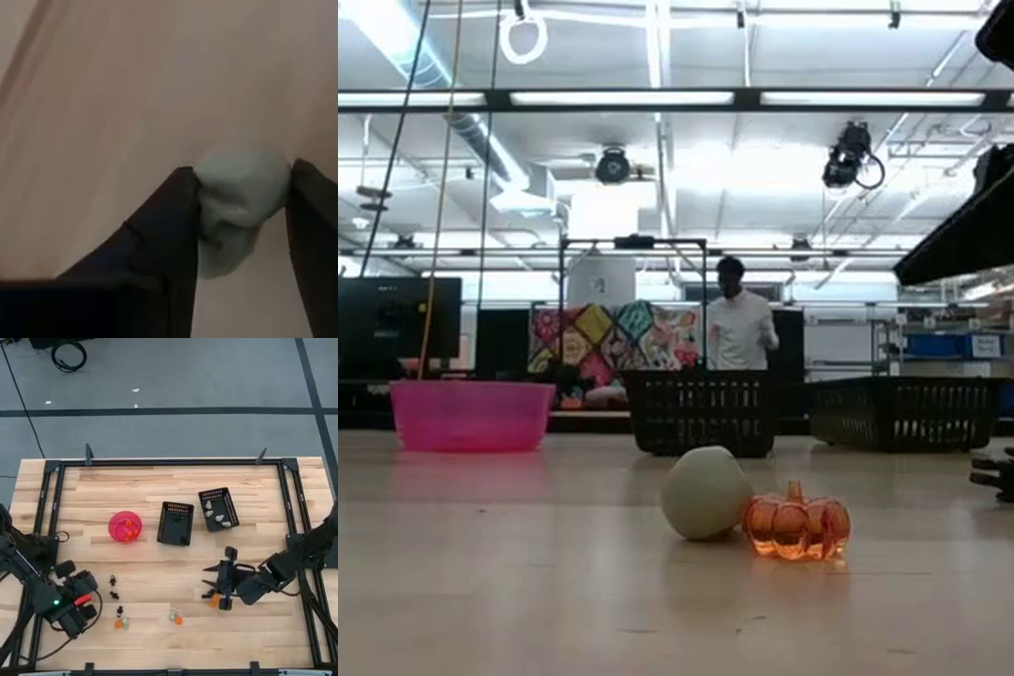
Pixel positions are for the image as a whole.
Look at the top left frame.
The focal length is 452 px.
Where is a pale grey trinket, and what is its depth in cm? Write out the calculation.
Position in the image: (238, 185)
Edges: (241, 143), (247, 257)
Size in pixels = √((247 - 241)² + (257 - 143)²) = 114 px
Physical size ≈ 2.6 cm
Depth = focal length × physical size / size in pixels = 452 × 2.6 / 114 = 10.3 cm
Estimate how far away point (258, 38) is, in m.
0.126
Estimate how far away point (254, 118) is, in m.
0.126
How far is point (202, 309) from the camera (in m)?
0.129
